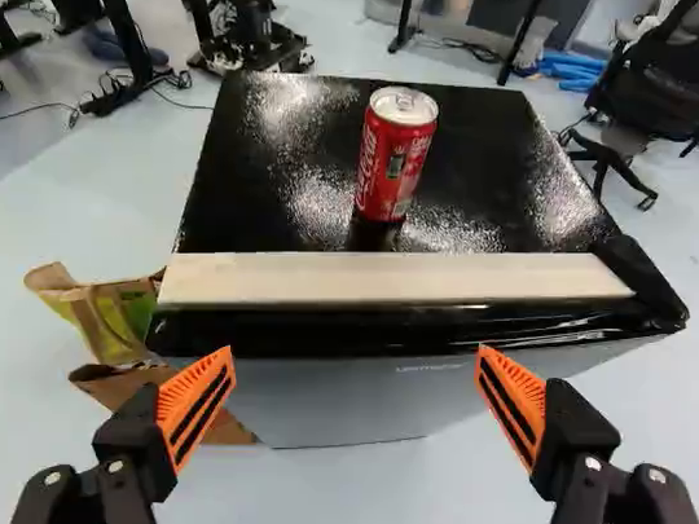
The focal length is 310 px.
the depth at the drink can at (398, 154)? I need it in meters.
~0.256 m
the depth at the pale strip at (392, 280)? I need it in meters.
~0.276 m
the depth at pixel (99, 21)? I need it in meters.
~2.468 m
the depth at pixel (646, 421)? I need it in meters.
~1.002 m
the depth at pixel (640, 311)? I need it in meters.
~0.289 m
